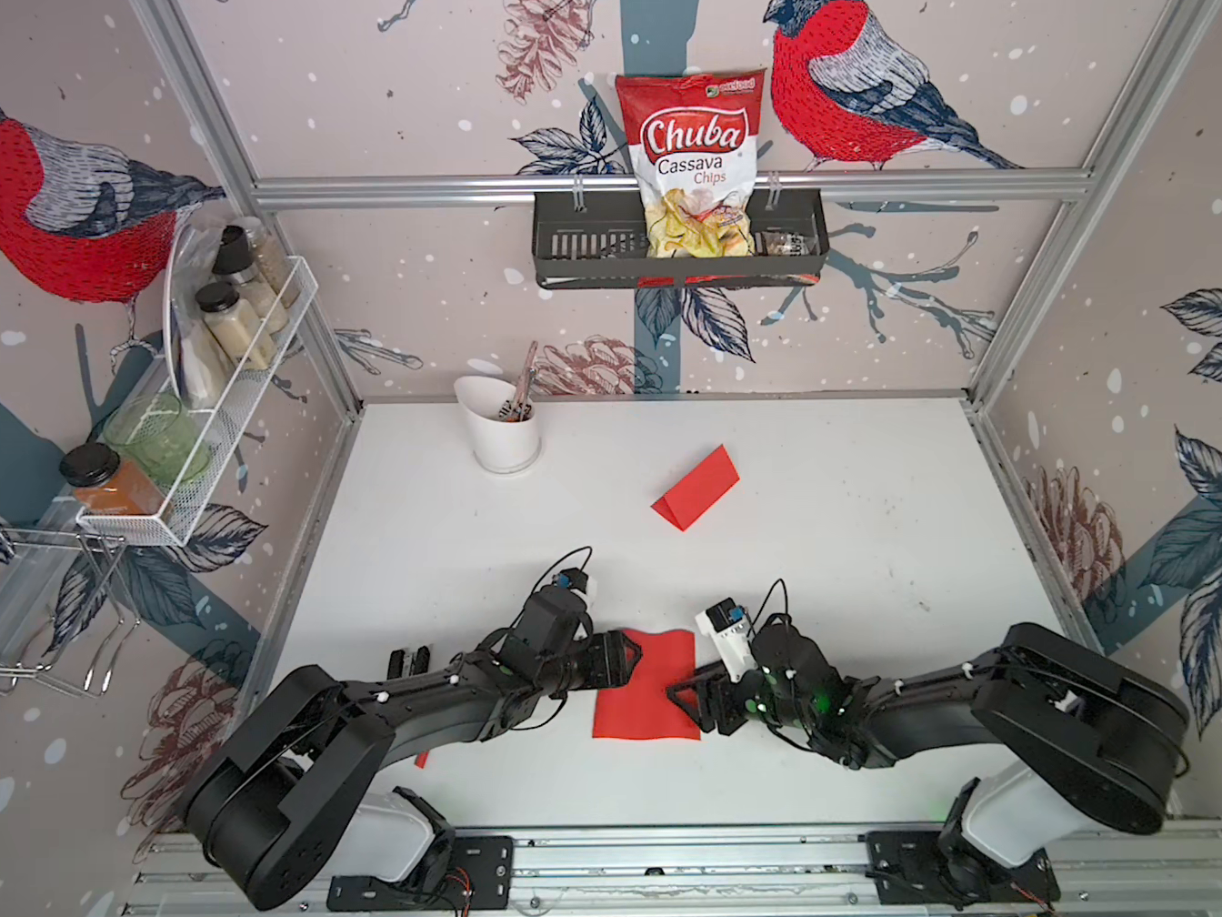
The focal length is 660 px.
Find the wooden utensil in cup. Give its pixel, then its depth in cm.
(519, 408), 111.1 cm
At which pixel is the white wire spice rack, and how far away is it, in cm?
(235, 297), 77.1 cm
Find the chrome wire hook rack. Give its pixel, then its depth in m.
(23, 602), 0.578 m
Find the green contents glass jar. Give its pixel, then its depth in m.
(165, 445), 0.675 m
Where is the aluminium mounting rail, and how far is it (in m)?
(577, 905), 0.742 m
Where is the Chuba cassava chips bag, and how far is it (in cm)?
(694, 137), 81.5 cm
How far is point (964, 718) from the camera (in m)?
0.529
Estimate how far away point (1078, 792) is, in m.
0.465
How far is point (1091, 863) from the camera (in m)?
0.759
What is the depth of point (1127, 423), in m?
0.922
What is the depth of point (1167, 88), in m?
0.832
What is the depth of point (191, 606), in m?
0.855
